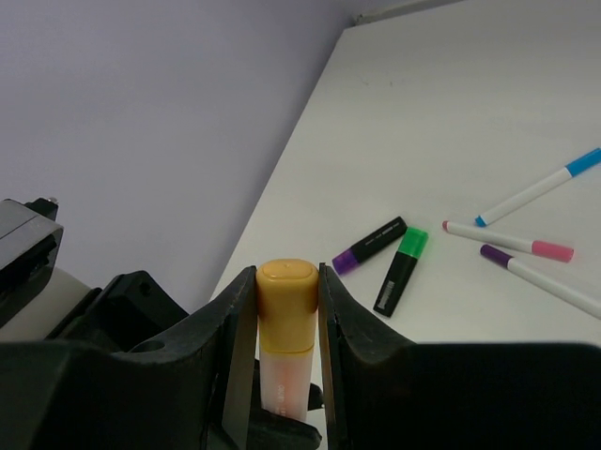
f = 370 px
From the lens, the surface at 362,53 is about 632 millimeters away.
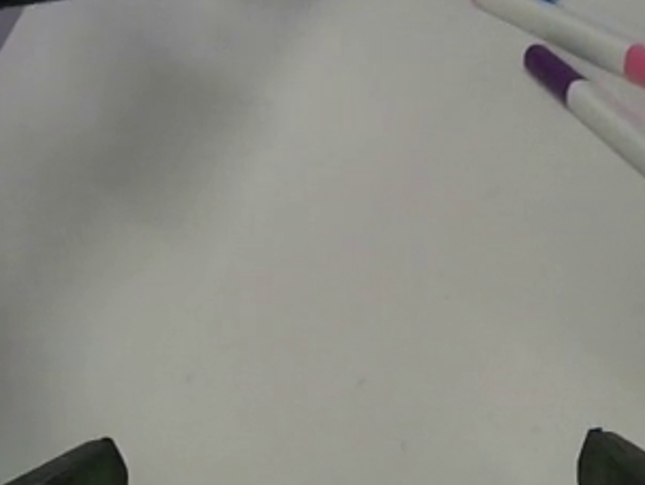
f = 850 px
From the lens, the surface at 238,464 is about 392 millimeters away.
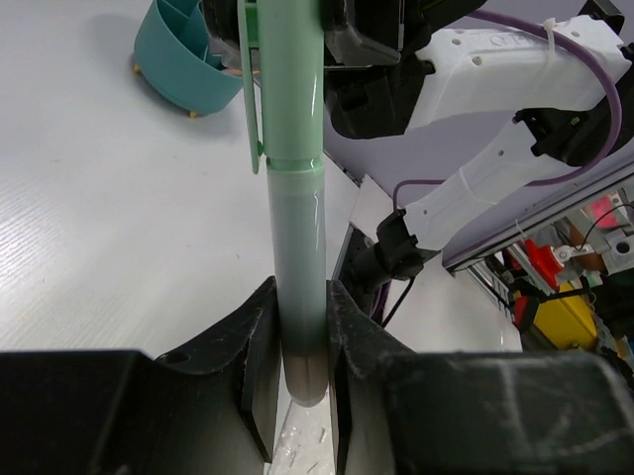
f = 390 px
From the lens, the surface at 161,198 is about 451 millimeters away.
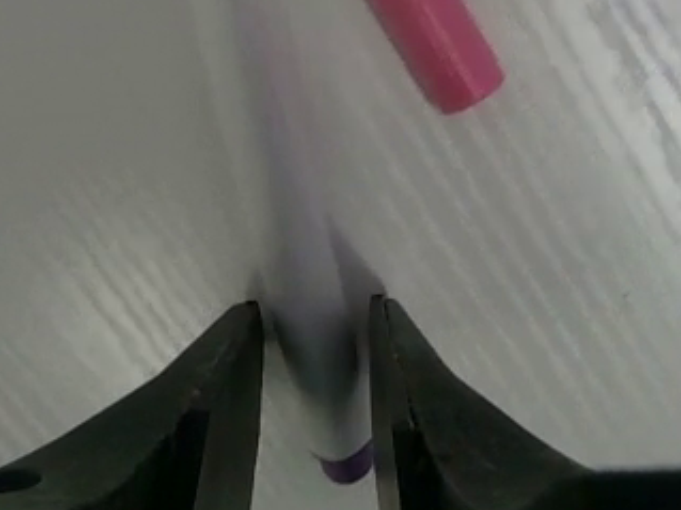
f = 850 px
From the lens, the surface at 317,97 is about 137 millimeters away.
